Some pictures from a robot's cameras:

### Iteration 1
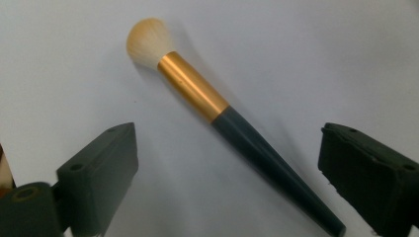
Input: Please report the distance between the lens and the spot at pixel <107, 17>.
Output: 6.0 in
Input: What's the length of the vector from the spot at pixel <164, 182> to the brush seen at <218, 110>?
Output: 2.3 in
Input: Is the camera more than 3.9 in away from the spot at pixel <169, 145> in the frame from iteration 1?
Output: yep
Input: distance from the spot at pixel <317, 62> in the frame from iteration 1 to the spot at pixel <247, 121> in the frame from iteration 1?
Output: 2.2 in

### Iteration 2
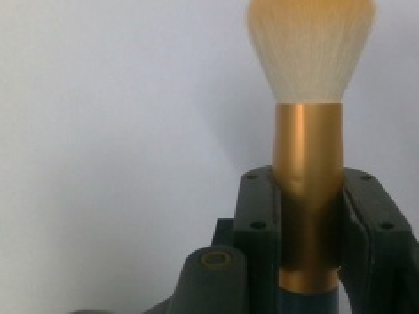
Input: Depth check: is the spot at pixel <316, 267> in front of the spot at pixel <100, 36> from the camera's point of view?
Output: yep
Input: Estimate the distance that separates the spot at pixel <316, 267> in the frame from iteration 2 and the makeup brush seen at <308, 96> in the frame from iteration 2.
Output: 1.5 in
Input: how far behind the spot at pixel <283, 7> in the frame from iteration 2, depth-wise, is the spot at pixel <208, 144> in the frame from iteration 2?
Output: 4.0 in
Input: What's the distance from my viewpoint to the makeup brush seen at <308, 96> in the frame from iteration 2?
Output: 2.7 in
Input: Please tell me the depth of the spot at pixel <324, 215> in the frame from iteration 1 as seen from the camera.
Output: 4.7 in
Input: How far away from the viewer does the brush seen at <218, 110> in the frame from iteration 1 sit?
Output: 4.8 in
